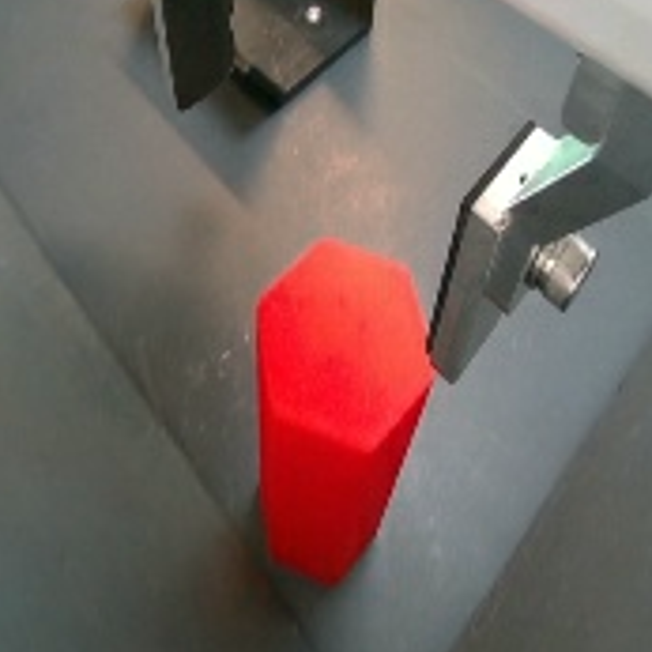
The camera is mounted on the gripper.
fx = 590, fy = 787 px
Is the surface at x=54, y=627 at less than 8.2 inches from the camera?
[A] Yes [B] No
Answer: A
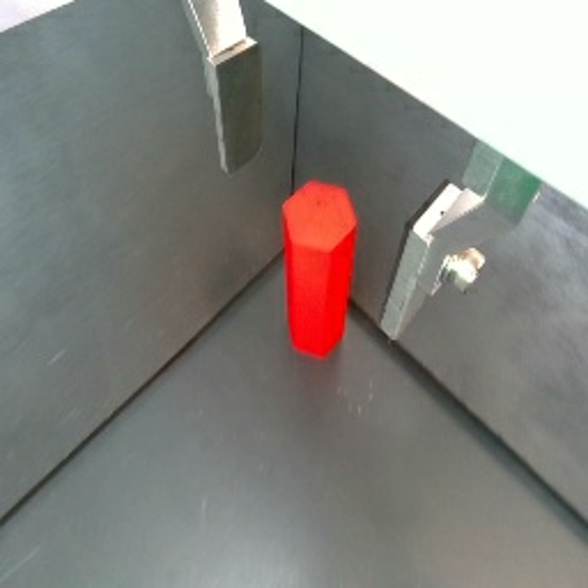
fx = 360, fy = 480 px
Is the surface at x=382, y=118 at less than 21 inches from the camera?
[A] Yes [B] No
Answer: A
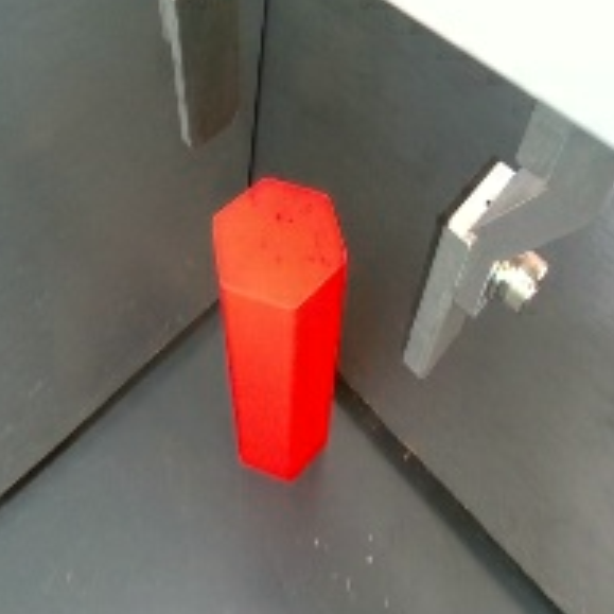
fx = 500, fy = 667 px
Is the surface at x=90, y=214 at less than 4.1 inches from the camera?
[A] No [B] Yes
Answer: A
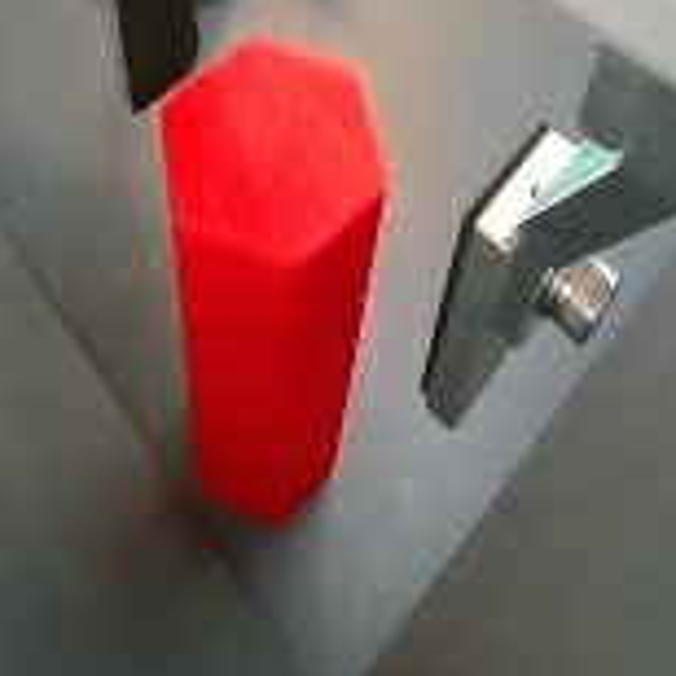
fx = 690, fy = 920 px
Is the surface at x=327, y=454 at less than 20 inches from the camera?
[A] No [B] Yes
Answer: B
